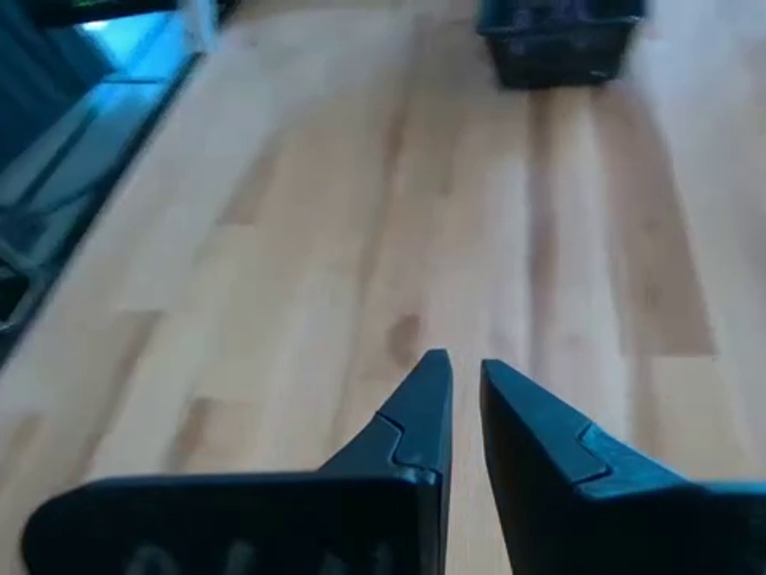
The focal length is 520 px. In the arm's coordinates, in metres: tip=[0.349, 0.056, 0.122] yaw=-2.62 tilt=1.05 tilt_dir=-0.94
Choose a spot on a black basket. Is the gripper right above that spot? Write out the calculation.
Black basket: at (557, 40)
Where the gripper would land: (514, 536)
Offset right in the picture ≈ 0.061 m
Offset up in the picture ≈ 0.293 m
Picture right, in the arm's axes = (cos(yaw), sin(yaw)) = (cos(-2.62), sin(-2.62)) = (-0.867, -0.498)
Picture up, in the arm's axes = (-sin(yaw), cos(yaw)) = (0.498, -0.867)
Move = offset right × picture right + offset up × picture up = 0.061 × (-0.867, -0.498) + 0.293 × (0.498, -0.867) = (0.093, -0.284) m
Goal = tip + move = (0.349, 0.056) + (0.093, -0.284) = (0.442, -0.228) m
Distance to move = √(0.093² + (-0.284)²) = 0.299 m
Lined up (within 0.02 m)? 0.299 ≥ 0.02, so no
